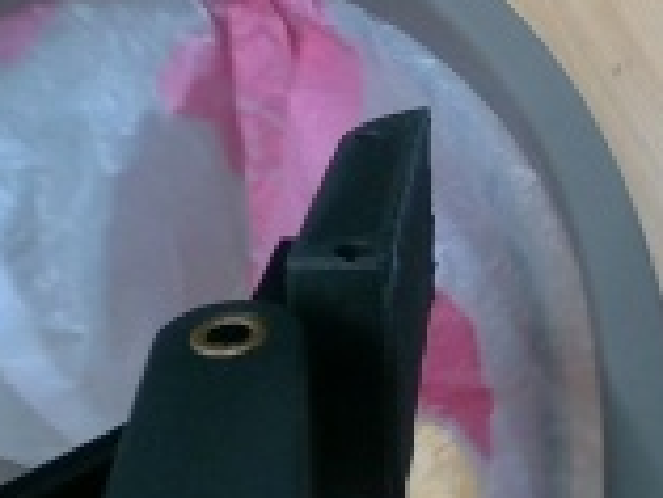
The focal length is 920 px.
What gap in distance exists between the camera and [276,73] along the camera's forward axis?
0.18m

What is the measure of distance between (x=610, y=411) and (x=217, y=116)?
0.10m

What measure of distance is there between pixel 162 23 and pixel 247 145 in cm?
3.0

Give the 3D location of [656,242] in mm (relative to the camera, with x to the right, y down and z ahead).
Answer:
(142, -2, 386)

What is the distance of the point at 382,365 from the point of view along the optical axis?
0.255 ft

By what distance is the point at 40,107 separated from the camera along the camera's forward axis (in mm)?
196

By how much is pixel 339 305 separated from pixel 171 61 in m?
0.12

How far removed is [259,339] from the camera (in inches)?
2.85

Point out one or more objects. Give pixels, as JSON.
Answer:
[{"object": "ring", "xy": [597, 276]}]

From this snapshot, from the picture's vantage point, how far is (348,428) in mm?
80

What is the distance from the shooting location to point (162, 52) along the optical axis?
0.19m

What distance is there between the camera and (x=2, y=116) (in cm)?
19.8

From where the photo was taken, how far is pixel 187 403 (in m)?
0.07

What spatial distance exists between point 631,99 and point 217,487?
1.311 feet

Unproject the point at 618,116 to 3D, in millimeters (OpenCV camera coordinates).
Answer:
(136, -63, 418)
